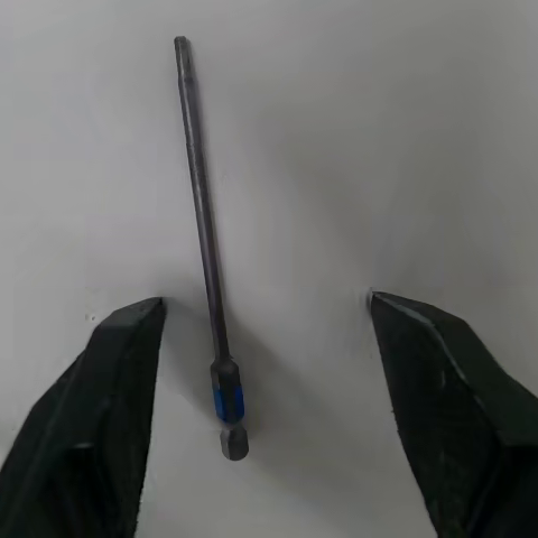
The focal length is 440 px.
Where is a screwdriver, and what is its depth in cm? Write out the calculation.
Location: (224, 370)
Edges: (177, 37), (237, 460)
Apparent size = sqrt((237 - 177)**2 + (460 - 37)**2) = 427 px
Actual size ~ 9.6 cm
Distance = focal length * actual size / apparent size = 440 * 9.6 / 427 = 9.9 cm
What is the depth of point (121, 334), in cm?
7.7
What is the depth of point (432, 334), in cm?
7.3
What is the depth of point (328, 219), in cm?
9.7
